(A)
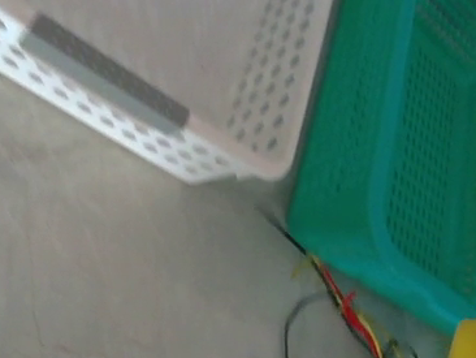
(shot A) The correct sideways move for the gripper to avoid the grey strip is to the right.
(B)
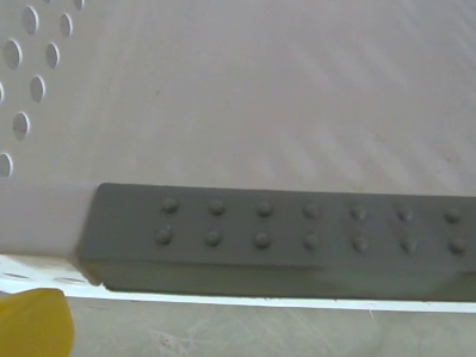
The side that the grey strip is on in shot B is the right.
